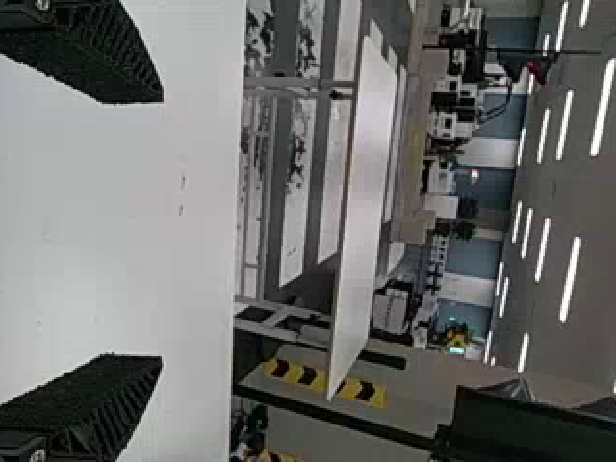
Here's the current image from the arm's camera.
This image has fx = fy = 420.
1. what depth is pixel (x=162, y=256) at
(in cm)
52.4cm from the camera.
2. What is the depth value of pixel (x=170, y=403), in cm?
Roughly 57.9cm.
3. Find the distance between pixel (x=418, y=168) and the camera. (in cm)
About 702.8cm.
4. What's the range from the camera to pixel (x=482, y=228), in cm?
About 1266.6cm from the camera.
